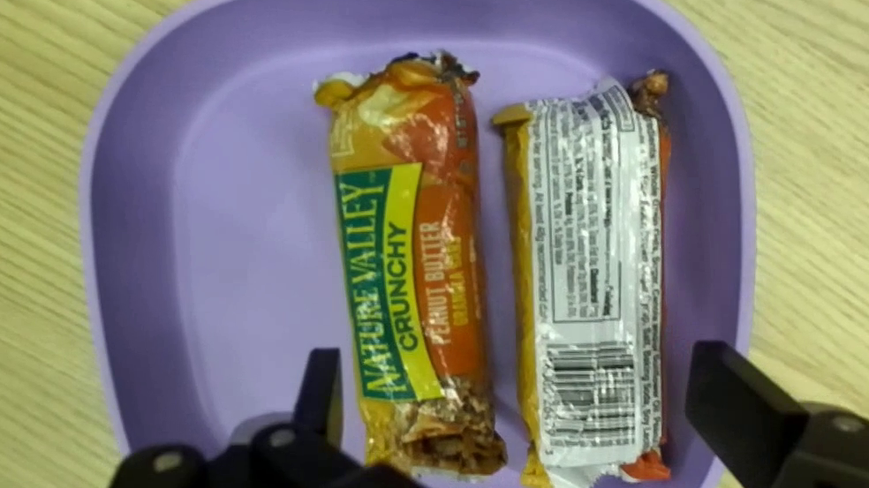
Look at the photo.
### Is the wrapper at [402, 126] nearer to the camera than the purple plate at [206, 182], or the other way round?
The wrapper.

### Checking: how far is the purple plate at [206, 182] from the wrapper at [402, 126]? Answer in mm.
73mm.

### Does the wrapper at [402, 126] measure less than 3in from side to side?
Yes.

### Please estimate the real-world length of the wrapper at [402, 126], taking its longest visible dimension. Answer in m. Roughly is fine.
0.12m.

